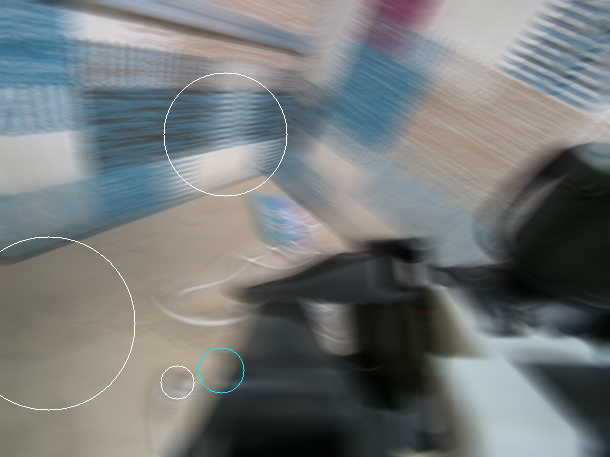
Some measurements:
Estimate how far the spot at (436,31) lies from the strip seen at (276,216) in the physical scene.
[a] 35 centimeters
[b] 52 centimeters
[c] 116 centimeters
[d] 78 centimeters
[b]
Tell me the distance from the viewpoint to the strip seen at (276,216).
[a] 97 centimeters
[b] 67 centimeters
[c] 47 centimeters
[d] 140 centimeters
[b]
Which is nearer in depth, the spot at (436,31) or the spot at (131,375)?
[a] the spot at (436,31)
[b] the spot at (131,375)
[b]
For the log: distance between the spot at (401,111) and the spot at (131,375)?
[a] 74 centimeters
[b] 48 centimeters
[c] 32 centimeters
[a]
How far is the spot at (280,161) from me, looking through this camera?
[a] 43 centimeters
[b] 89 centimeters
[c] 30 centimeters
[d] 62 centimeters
[b]
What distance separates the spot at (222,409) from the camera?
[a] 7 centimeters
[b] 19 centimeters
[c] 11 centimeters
[a]
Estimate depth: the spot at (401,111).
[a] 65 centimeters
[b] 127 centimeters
[a]
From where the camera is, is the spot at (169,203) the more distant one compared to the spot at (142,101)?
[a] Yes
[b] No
[a]
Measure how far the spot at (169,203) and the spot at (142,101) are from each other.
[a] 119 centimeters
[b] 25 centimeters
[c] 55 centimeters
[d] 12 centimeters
[b]
